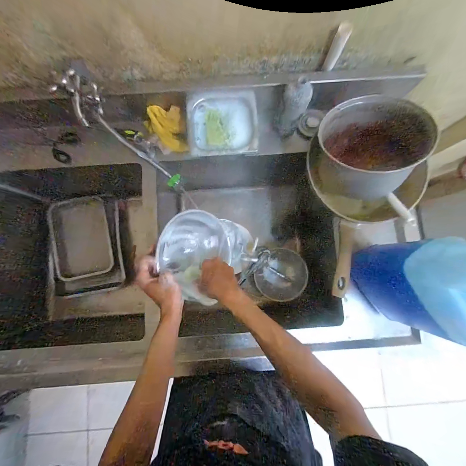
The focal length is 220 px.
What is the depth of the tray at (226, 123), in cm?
56.3
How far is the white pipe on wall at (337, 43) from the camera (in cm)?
50.4
